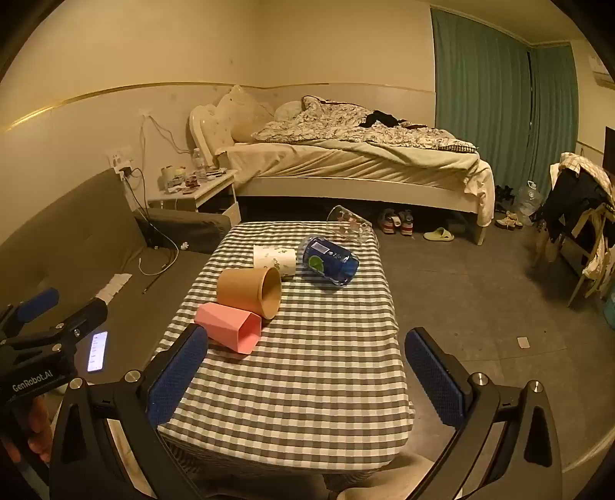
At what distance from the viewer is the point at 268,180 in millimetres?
1525

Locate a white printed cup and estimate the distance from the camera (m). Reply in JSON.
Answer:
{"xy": [275, 260], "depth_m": 0.443}

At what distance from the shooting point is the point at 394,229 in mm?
1607

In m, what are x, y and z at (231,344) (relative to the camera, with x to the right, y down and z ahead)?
(-0.108, 0.123, 0.309)

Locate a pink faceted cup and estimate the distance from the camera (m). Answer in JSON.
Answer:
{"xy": [227, 326], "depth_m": 0.309}

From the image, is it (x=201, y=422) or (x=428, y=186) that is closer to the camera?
(x=201, y=422)

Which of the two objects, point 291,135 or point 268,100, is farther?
point 268,100

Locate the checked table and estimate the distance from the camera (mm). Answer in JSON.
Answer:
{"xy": [308, 385], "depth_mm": 290}

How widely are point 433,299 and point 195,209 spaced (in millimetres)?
1327

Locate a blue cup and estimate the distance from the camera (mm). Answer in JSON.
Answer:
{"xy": [331, 263], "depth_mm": 426}

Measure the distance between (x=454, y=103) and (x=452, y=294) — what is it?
2.516 meters

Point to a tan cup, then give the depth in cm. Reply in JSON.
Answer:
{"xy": [249, 292], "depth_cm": 35.0}

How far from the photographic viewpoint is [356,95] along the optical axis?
88.79 inches

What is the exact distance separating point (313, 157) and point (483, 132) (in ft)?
8.326

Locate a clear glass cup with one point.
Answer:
(348, 227)

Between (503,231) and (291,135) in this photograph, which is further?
(503,231)

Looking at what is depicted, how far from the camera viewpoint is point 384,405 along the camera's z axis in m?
0.254

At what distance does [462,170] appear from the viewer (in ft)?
3.847

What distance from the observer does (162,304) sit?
694 mm

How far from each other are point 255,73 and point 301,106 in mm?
1049

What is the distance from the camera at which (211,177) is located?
4.241 ft

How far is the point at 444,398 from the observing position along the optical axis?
68 mm

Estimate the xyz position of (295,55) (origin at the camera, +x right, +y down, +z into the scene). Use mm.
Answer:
(-141, -2418, 2069)
